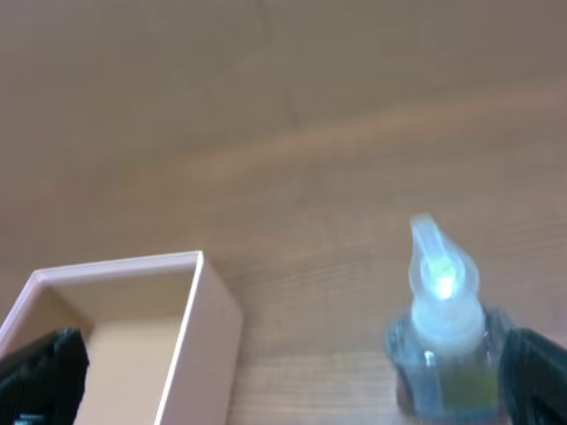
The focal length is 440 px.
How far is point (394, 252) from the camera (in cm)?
44.9
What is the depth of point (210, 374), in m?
0.360
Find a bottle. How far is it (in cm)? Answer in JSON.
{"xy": [446, 335], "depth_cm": 24.9}
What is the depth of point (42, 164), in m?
0.753
